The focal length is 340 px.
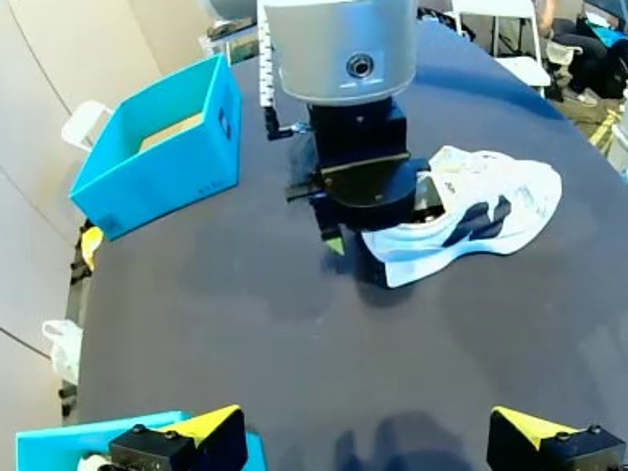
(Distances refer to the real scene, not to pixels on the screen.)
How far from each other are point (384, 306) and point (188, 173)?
1.275 ft

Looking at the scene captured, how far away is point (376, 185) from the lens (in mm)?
239

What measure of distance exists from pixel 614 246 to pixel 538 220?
0.451 feet

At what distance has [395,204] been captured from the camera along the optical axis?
23.0 centimetres

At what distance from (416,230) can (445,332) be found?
0.386ft

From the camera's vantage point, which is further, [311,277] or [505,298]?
[311,277]

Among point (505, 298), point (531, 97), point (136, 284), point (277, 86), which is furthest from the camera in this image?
point (277, 86)

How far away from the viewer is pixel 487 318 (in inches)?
13.28

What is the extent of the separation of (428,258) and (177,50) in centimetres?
281.0

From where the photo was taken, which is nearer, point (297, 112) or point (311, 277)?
point (311, 277)

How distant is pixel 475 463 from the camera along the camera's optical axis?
0.814 ft

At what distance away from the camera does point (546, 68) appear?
1.597m

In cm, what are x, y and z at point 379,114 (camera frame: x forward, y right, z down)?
(23.2, 4.4, -8.8)

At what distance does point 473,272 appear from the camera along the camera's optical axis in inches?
14.84

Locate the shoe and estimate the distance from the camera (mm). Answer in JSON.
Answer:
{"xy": [486, 204], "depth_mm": 338}

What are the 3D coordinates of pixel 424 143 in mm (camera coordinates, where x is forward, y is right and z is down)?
(542, 181, -160)

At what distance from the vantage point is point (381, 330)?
36.4 cm

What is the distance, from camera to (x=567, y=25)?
154.3cm
